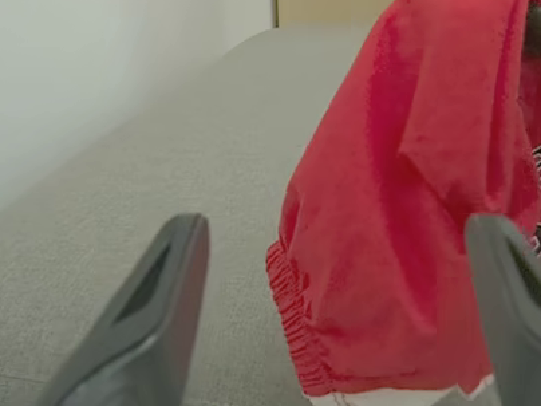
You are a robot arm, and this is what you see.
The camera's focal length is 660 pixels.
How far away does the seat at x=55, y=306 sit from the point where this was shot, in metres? About 0.499 metres
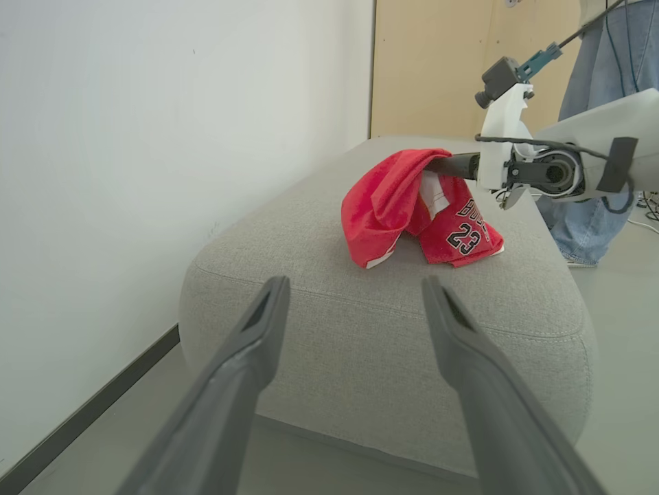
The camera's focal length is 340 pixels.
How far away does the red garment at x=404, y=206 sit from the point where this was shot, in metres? About 0.354 metres
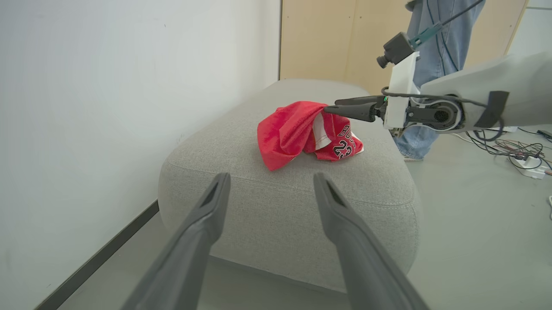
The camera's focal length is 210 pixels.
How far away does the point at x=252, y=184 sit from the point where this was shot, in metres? About 0.401 metres
